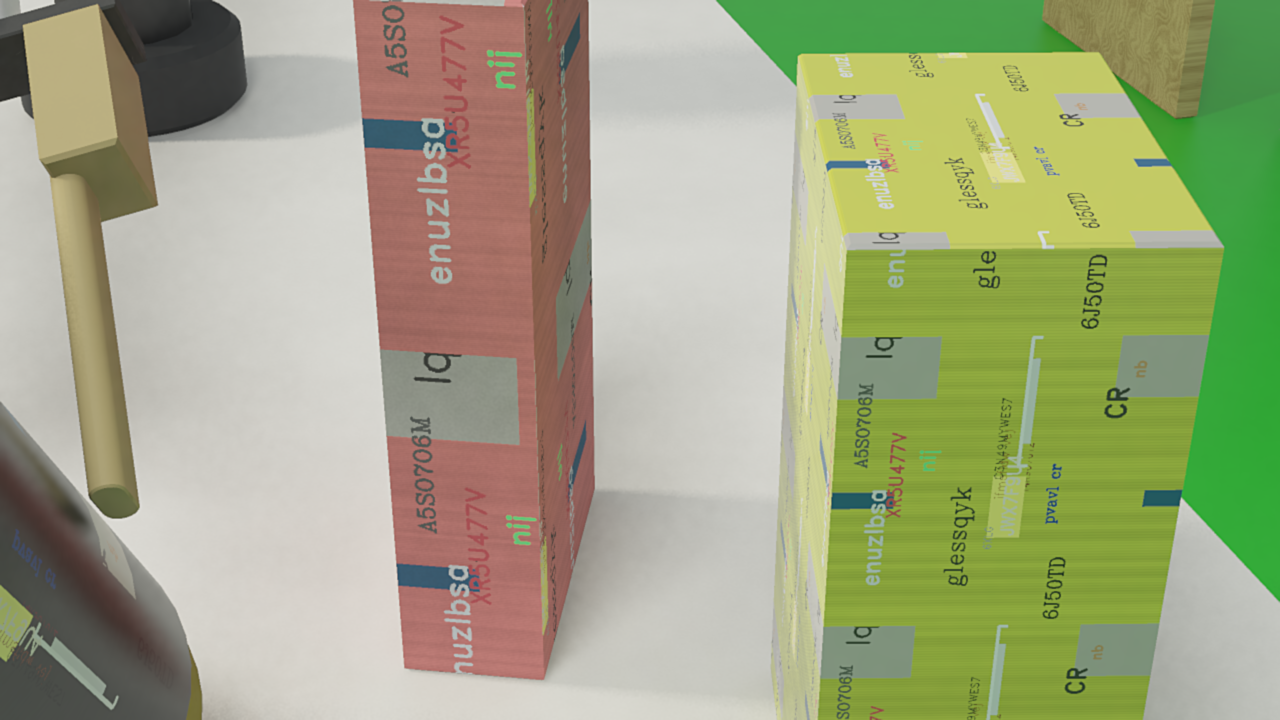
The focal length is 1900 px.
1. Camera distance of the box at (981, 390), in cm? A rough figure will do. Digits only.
35
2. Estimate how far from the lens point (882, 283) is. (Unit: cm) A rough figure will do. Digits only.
33
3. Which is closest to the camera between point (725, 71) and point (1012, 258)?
point (1012, 258)
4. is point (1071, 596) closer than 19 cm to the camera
no
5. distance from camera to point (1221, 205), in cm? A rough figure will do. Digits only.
229
